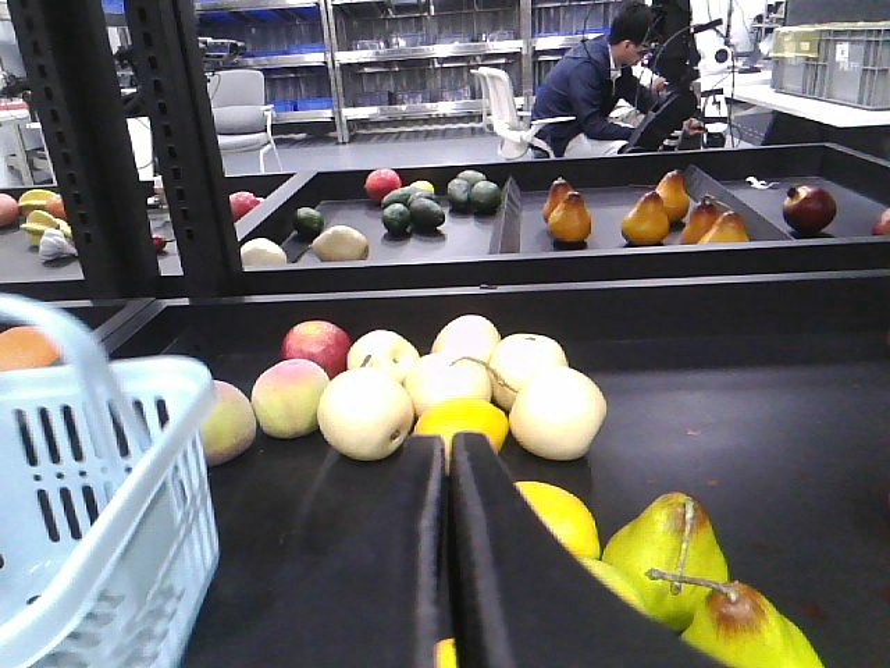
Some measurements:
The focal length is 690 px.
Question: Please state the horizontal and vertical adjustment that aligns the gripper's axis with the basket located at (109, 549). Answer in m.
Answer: 0.151 m to the left; 0.143 m down

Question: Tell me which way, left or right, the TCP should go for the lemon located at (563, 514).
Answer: Right

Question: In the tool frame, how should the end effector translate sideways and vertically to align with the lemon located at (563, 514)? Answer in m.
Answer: 0.082 m to the right; 0.214 m down

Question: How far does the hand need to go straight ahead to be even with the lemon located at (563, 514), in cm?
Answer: Approximately 27.3 cm

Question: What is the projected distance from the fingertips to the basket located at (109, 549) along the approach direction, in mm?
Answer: Approximately 159 mm

